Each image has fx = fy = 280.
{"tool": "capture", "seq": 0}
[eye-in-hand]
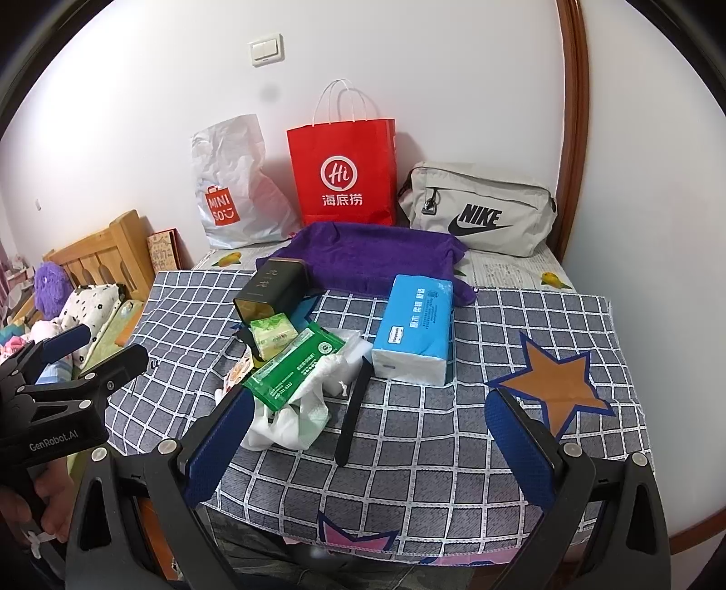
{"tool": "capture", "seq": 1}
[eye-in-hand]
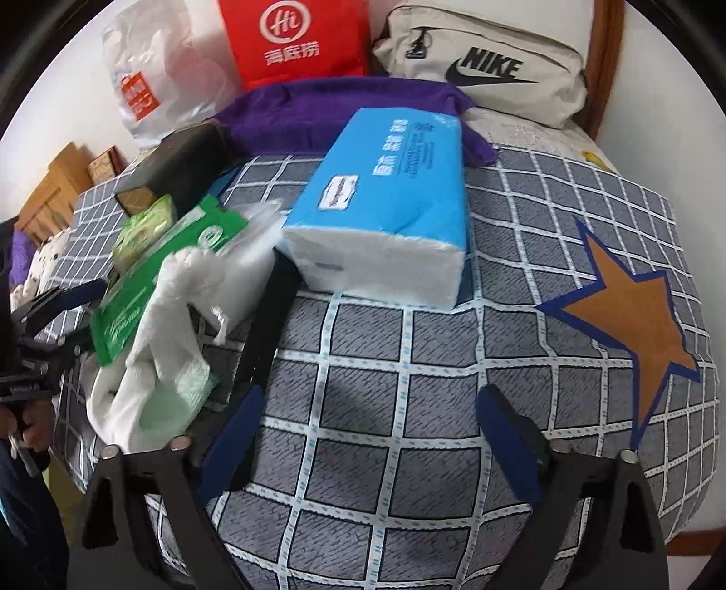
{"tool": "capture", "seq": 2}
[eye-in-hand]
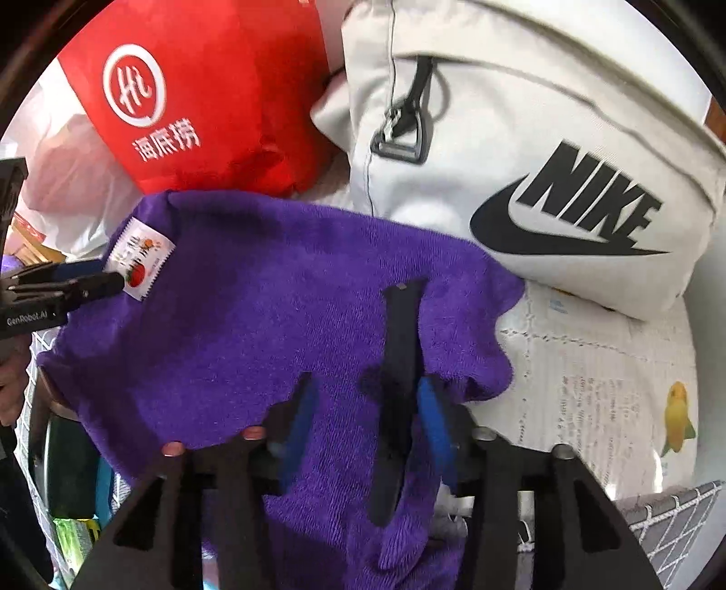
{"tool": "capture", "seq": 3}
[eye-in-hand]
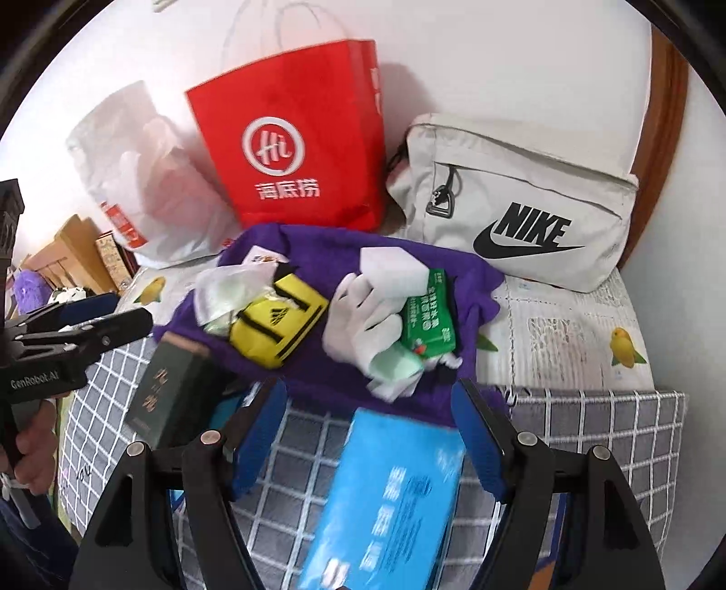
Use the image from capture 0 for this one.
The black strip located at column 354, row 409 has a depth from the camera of 31 centimeters.
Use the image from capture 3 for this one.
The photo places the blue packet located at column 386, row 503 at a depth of 15 centimeters.
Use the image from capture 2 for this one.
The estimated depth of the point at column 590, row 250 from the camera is 12 centimeters.
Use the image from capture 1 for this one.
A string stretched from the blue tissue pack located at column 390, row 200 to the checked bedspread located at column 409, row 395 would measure 10 centimeters.
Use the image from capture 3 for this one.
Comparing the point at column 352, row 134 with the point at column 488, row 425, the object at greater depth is the point at column 352, row 134.
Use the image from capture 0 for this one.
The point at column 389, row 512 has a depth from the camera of 22 centimeters.
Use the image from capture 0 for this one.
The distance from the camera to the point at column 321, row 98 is 56 centimeters.
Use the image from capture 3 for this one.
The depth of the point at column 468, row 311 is 27 centimeters.
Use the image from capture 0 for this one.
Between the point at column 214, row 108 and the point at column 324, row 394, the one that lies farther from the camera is the point at column 214, row 108.
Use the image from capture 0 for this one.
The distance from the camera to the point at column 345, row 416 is 30 centimeters.
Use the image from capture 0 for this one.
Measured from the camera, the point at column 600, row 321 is 38 centimeters away.
